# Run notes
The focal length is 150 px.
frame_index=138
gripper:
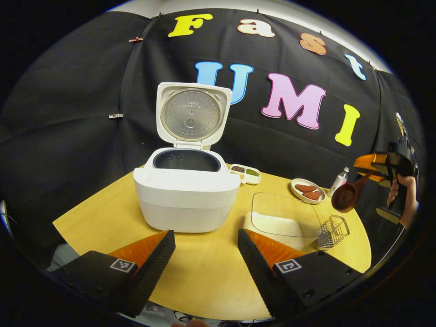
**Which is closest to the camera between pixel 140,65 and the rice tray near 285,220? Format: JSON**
{"result": "rice tray near 285,220"}

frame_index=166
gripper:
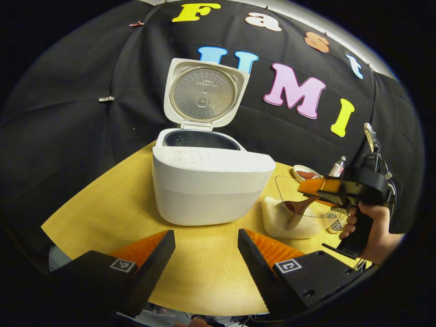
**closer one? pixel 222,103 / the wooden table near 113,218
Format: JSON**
{"result": "wooden table near 113,218"}

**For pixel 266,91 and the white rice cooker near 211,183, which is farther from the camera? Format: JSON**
{"result": "pixel 266,91"}

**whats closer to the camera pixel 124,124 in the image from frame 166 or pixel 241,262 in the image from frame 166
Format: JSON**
{"result": "pixel 241,262 in the image from frame 166"}

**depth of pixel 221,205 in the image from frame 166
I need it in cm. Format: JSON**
{"result_cm": 26.2}

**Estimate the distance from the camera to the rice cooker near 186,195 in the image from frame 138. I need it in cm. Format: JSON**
{"result_cm": 25.6}

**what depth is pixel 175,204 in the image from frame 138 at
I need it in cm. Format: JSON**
{"result_cm": 26.6}

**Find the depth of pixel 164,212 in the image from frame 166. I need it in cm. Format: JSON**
{"result_cm": 25.8}

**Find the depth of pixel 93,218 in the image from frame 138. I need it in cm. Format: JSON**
{"result_cm": 28.2}

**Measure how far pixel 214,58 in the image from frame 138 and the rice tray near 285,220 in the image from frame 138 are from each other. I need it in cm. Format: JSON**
{"result_cm": 95.0}

